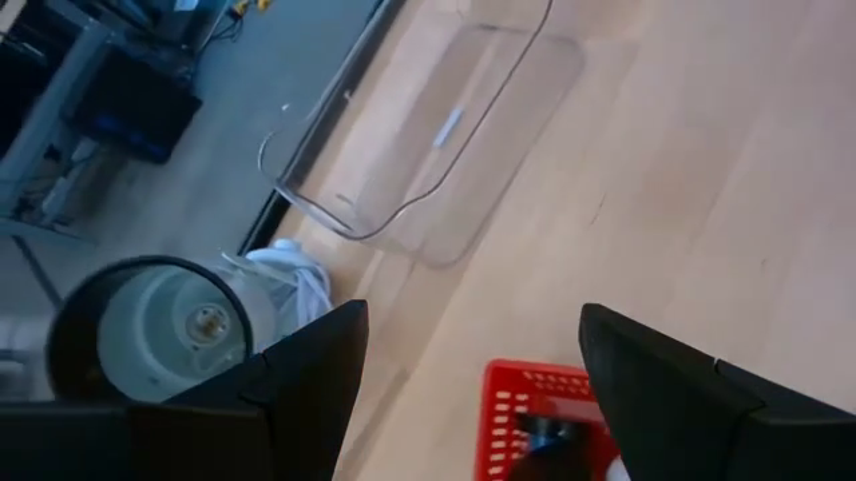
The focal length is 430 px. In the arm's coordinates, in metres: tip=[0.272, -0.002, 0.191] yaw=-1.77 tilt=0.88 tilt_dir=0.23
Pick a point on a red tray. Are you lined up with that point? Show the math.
Red tray: pixel (547, 421)
Where the gripper would land if lowered vertically: (592, 392)
Gap right in the image ≈ -0.021 m
Gap up in the image ≈ -0.018 m
Image right, in the arm's axes = (cos(yaw), sin(yaw)) = (cos(-1.77), sin(-1.77)) = (-0.198, -0.980)
Image up, in the arm's axes = (-sin(yaw), cos(yaw)) = (0.980, -0.198)
Move = gap right × image right + gap up × image up = -0.021 × (-0.198, -0.980) + (-0.018) × (0.980, -0.198) = (-0.013, 0.024) m
Goal = tip + move = (0.272, -0.002) + (-0.013, 0.024) = (0.259, 0.022) m
Distance to move = √((-0.013)² + 0.024²) = 0.027 m
Lined up (within 0.02 m)? 0.027 ≥ 0.02, so no
